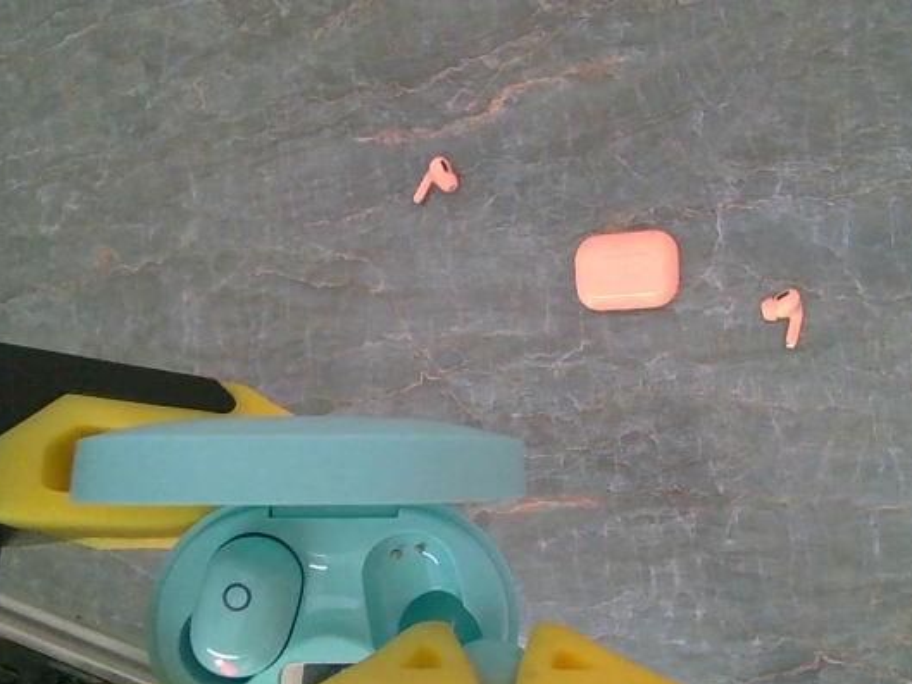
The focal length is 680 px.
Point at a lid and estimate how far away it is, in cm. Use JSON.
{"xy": [292, 460], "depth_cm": 7.7}
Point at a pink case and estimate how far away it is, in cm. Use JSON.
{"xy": [628, 271], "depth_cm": 39.2}
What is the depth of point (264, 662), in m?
0.105
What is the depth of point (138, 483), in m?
0.077
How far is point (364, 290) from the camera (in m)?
0.452
